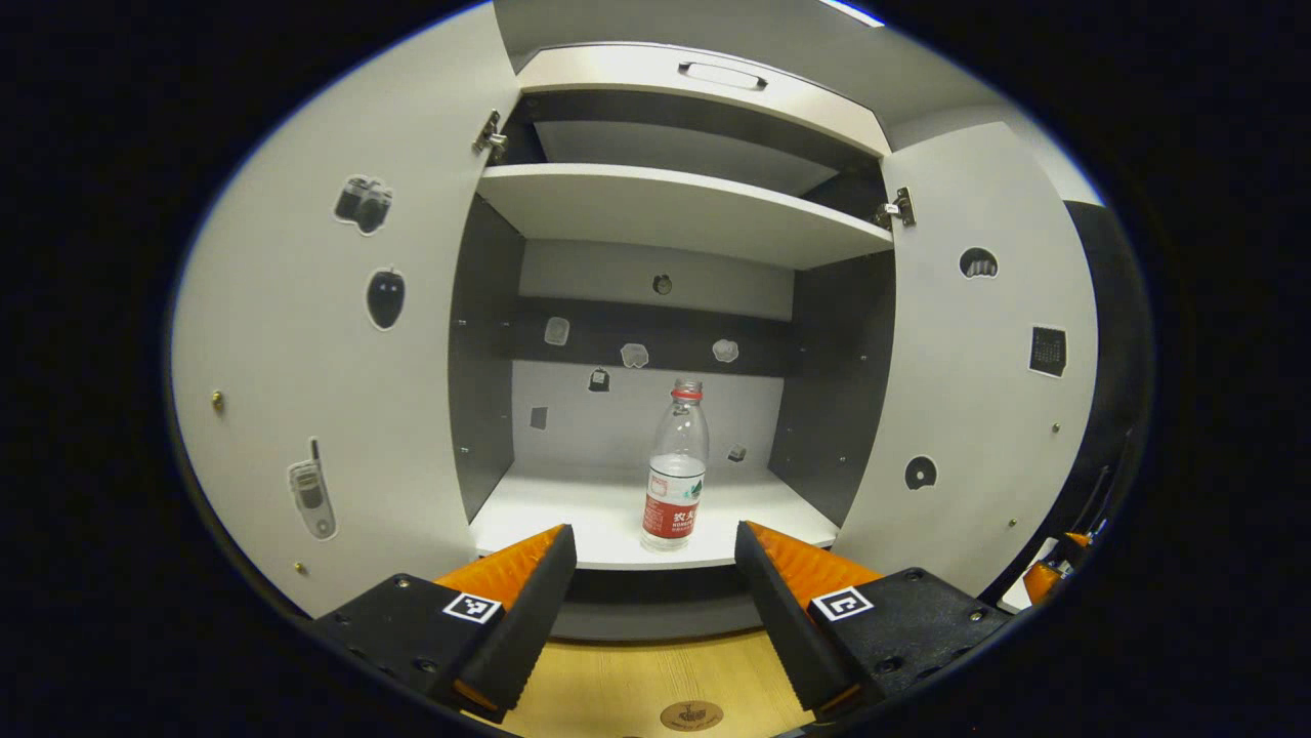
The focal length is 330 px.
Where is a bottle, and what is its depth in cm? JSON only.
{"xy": [680, 452], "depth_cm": 31.4}
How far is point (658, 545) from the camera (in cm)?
32.4
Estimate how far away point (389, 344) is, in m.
0.158
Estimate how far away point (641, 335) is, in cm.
55.8
